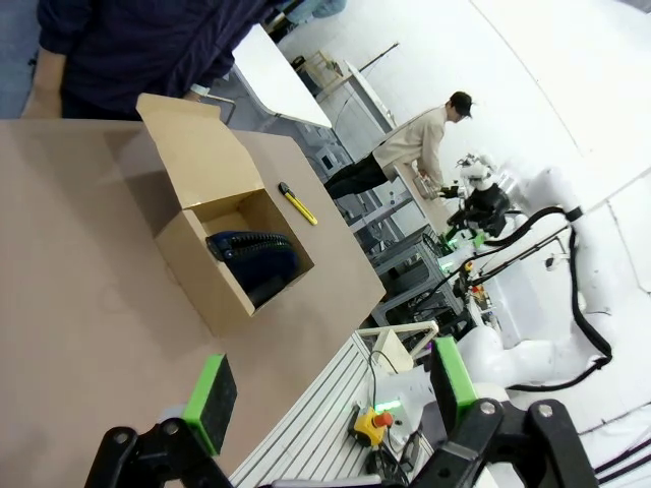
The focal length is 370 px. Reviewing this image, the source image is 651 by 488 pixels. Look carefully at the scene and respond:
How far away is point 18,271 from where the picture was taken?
325mm

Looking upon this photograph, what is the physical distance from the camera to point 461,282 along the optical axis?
8.565 ft

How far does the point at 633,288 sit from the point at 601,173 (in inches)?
57.63

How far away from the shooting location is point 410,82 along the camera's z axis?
391.6 cm

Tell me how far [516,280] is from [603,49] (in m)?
3.001

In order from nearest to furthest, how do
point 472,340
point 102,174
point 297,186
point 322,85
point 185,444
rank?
point 185,444
point 102,174
point 472,340
point 297,186
point 322,85

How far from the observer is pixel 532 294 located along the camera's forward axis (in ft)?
7.790

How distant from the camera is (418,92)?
390.7cm

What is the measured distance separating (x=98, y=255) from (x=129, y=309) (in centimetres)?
8.6

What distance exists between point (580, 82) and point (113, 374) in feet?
14.959

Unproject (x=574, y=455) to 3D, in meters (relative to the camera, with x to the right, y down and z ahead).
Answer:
(0.063, 0.052, 0.067)

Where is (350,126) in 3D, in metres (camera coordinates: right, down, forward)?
(0.296, -1.479, 4.272)

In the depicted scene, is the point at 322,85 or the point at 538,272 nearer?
the point at 538,272

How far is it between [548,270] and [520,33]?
2.681 metres

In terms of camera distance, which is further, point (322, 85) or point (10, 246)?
point (322, 85)

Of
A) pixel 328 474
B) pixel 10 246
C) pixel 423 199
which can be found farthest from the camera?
pixel 423 199

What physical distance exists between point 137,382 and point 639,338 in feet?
13.359

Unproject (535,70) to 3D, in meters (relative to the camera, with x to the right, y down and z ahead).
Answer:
(2.323, -1.982, 3.290)

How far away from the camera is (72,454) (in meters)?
0.280

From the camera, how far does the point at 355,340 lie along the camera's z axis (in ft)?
3.709

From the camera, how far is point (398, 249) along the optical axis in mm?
2899

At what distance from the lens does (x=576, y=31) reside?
2.911m

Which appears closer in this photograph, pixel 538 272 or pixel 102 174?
pixel 102 174
